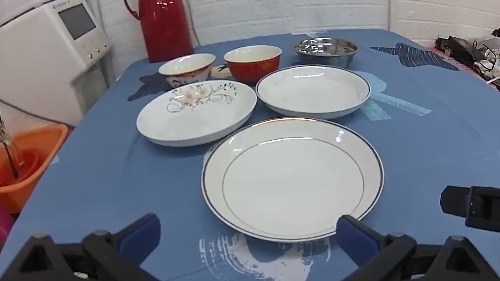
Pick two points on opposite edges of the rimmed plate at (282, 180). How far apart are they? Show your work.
True span ≈ 17.2 cm
Edges: (201, 180), (383, 180)
Span in pixels = 383 - 201 = 182 px
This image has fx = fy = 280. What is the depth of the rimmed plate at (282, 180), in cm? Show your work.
Depth = focal length * true span / span in pixels = 280 * 17.2 / 182 = 26.5 cm
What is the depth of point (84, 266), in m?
0.077
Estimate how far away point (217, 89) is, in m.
0.467
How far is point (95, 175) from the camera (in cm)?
34.4
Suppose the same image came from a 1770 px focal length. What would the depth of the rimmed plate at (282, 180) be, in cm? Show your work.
Depth = focal length * true span / span in pixels = 1770 * 17.2 / 182 = 167.3 cm
